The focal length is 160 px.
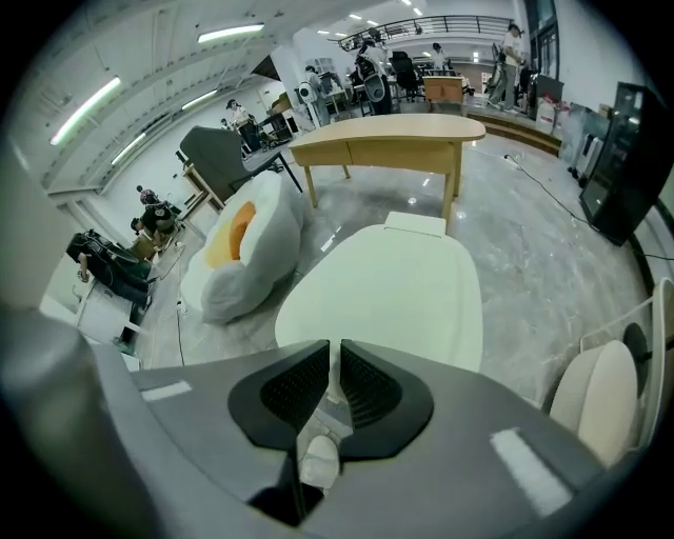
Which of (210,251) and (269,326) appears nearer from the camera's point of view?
(269,326)

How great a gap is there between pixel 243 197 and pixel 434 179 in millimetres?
1251

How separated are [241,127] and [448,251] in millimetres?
5565

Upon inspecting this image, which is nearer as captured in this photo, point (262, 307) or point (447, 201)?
point (447, 201)

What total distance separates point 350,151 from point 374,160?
0.380ft

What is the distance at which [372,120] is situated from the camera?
26.18 inches

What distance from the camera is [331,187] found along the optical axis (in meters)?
1.215

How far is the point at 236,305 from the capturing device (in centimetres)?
52.2

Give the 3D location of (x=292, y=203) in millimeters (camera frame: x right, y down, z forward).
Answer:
(-181, -241, 603)

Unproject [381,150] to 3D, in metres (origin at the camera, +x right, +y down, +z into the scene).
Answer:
(0.164, -0.420, 0.501)

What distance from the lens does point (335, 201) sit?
42.23 inches

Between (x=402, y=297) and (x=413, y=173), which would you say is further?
(x=413, y=173)

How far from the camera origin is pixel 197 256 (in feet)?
2.788

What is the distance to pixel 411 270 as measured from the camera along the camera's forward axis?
18.3cm

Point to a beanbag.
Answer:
(248, 247)

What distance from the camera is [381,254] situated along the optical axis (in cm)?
20.9

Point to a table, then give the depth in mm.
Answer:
(390, 137), 425 mm

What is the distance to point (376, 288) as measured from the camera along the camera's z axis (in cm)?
17.9

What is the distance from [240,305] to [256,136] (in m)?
5.220
